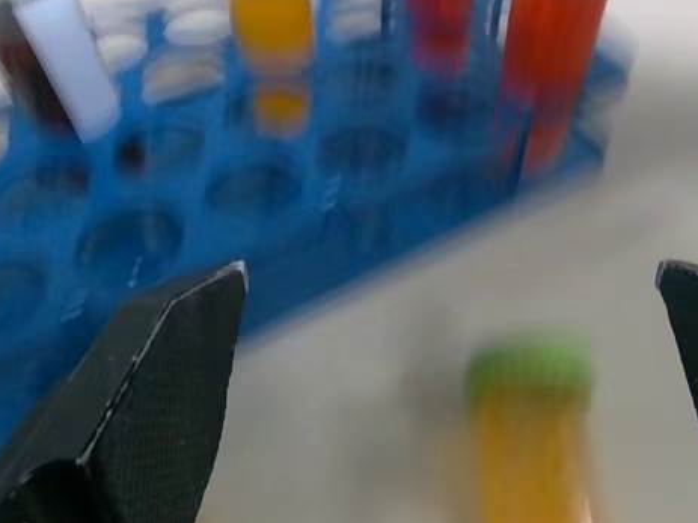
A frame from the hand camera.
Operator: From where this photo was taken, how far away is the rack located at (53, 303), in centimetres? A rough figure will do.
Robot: 16 cm
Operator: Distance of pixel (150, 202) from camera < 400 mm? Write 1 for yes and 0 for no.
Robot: 1
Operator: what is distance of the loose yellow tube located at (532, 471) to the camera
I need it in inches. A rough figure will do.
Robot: 6 in
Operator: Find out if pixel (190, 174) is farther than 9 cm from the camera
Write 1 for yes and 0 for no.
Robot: 1
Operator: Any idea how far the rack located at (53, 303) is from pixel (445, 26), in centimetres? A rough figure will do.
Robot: 16 cm
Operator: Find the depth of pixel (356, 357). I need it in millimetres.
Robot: 186 mm
